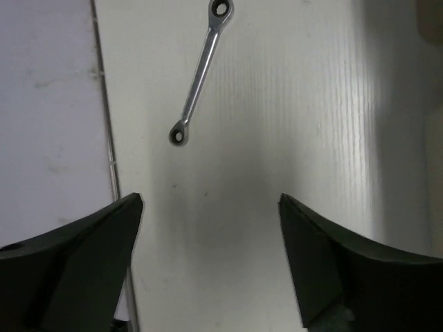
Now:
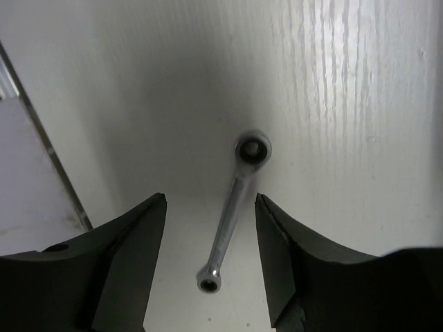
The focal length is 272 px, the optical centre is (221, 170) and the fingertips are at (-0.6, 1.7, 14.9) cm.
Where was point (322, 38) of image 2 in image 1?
out of view
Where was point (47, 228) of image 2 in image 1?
[76, 80]
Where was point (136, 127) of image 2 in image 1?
out of view
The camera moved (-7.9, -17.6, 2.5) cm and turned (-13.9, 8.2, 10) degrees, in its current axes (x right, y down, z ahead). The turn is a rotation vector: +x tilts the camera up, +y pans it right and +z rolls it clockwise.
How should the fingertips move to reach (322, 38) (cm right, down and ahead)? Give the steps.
Match in image 1: out of view, so can't triangulate
Depth ≈ 13.9 cm
Right of the camera = (x − centre x) × depth / focal length = (322 − 221) × 13.9 / 272 = 5.2 cm
Down from the camera = (y − centre y) × depth / focal length = (38 − 170) × 13.9 / 272 = -6.7 cm
From the fingertips = (right, down, depth) − fingertips = (5.2, -6.7, 13.9) − (-0.6, 1.7, 14.9) = (5.8, -8.4, -1.0) cm
Would closing now pinch that exact spot? no
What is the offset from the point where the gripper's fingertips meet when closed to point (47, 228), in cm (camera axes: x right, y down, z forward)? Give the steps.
Match in image 1: (76, 80)
Lens distortion: small
Without the rotation = (76, 80) rotated by (13.9, -8.2, -10) degrees = (-24, 22)
Parallax in y = 22 − 228 = -206 px
Pixels from centre = 22 − 170 = -148 px
Depth = (focal length × move down − pixels from centre × move ahead) / parallax = (272 × (-17.6) − (-148) × 2.5) / (-206) = (-4787.2 − (-370)) / (-206) = -4417.2 / (-206) = 21.4 cm
Right of the camera ≈ -13.9 cm
Down from the camera ≈ 4.7 cm
From the fingertips = (right, down, depth) − fingertips = (-13.9, 4.7, 21.4) − (-0.6, 1.7, 14.9) = (-13.3, 3.0, 6.5) cm
Would closing now pinch that exact spot? no
